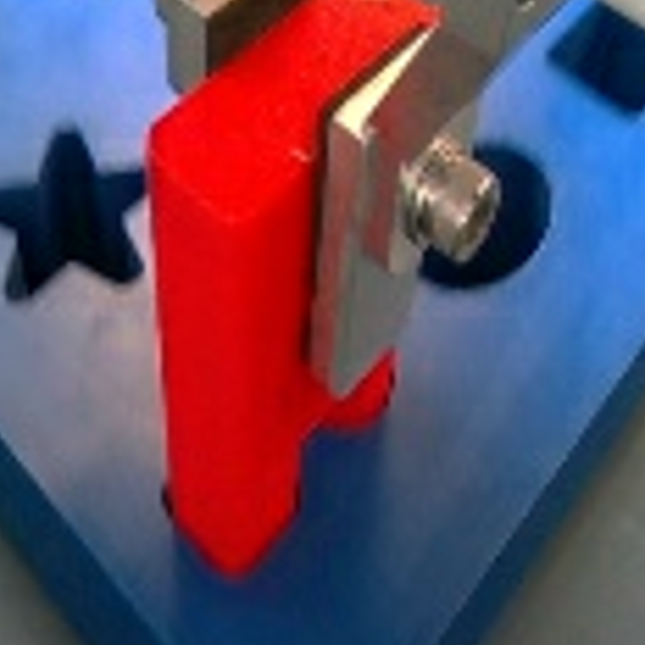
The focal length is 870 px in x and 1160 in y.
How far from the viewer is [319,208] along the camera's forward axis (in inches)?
4.98

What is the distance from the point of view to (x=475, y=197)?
0.111 m

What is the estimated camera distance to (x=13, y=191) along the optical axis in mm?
218

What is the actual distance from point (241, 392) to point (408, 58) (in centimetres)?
4.3

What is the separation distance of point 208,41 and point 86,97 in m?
0.115

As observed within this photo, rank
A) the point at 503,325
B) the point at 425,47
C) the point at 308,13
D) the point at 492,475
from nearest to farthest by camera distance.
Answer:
the point at 425,47, the point at 308,13, the point at 492,475, the point at 503,325

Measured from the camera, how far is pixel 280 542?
0.170 metres

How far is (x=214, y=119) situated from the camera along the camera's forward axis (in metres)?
0.124

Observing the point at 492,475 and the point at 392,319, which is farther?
the point at 492,475

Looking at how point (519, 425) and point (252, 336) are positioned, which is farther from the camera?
point (519, 425)

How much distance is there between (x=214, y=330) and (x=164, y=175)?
0.019 meters

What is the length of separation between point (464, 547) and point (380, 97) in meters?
0.080

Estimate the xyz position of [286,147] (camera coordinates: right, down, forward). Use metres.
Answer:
(-0.005, -0.018, 0.123)

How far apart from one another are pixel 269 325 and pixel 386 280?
0.019 m

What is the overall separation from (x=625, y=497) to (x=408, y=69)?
15.1cm

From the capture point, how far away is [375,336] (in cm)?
13.7

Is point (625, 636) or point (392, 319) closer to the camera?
point (392, 319)

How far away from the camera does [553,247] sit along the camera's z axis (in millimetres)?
220

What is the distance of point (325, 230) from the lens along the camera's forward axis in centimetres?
12.4

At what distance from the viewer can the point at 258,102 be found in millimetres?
127

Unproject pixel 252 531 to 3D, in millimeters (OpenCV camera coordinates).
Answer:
(-13, 29, 159)

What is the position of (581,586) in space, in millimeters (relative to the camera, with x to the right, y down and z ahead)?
(65, 50, 223)

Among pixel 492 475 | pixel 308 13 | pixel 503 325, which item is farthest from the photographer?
pixel 503 325
